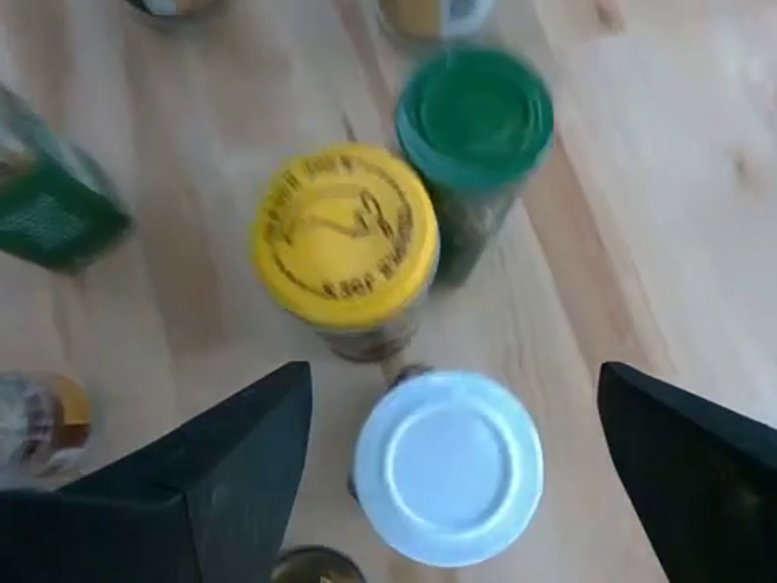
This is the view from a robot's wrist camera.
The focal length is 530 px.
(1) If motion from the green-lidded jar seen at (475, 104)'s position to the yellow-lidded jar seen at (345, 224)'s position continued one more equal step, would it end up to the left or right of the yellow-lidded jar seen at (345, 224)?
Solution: left
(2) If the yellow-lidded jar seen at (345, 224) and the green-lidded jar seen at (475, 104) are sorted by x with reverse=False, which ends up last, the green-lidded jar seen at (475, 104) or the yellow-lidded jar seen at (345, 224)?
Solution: the green-lidded jar
